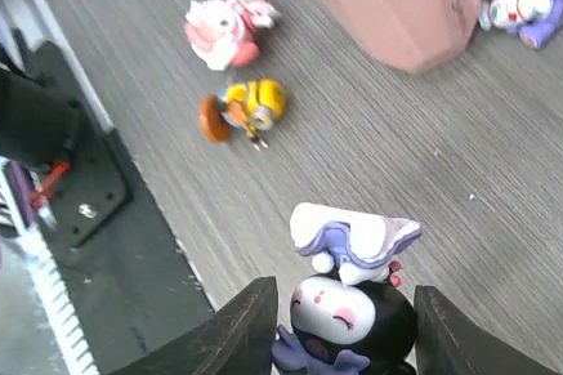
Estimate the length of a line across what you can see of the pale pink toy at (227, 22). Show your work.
Physical span: about 4.9 cm
Edges: (207, 1), (258, 55)
Span in pixels = sqrt((258 - 207)^2 + (55 - 1)^2) = 74 px
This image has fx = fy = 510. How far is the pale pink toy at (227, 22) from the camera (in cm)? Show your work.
Depth = focal length * physical span / span in pixels = 510 * 4.9 / 74 = 33.8 cm
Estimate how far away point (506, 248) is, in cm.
26.9
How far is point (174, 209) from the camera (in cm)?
36.3
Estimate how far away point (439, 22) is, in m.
0.246
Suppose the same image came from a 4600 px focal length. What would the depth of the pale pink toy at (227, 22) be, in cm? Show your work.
Depth = focal length * physical span / span in pixels = 4600 * 4.9 / 74 = 304.6 cm
